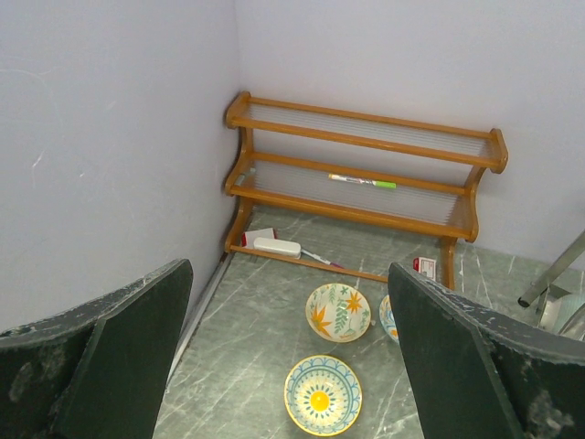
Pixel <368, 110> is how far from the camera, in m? Pixel <368, 110> sits about 0.694 m away.
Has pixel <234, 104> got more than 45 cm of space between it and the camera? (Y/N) Y.
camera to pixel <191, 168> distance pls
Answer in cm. 58.8 cm or so.
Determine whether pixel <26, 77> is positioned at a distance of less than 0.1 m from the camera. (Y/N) N.
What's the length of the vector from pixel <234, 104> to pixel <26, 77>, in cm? approx 42.0 cm
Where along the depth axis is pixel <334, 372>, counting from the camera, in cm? Pixel <334, 372> sits about 60.6 cm away.
